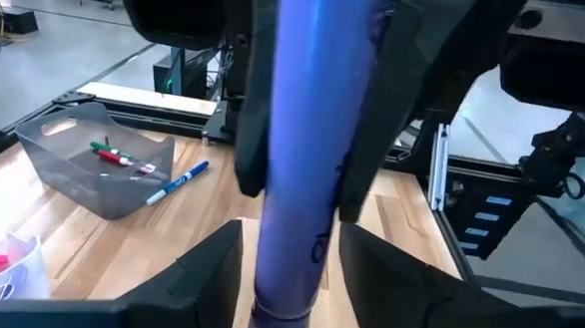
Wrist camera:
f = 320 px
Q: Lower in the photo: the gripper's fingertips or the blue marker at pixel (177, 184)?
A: The gripper's fingertips.
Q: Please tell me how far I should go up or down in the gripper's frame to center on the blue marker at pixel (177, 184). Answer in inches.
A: 4.8 in down.
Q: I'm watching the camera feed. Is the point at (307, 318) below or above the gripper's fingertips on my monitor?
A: Below.
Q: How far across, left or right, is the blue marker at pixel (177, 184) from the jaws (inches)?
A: 6.1 in left.
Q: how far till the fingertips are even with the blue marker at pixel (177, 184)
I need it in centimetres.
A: 38.1 cm.
